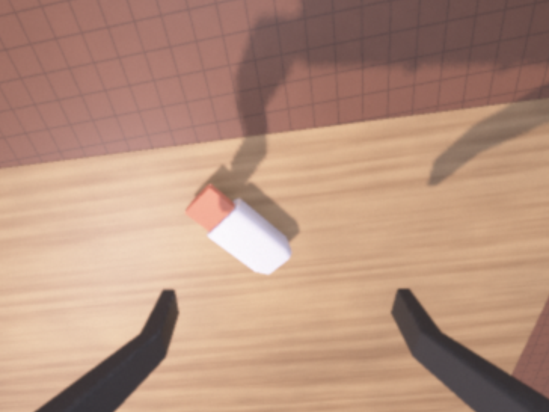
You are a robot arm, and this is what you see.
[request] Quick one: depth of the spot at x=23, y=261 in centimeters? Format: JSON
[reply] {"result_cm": 16.1}
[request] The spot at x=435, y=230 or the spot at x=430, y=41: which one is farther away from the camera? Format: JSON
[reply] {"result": "spot at x=435, y=230"}
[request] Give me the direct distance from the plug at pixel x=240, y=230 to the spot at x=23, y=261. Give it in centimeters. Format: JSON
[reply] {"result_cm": 12.4}
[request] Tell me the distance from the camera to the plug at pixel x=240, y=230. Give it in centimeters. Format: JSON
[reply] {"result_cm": 14.3}
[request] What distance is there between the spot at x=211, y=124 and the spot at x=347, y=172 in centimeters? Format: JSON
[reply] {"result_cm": 6.5}
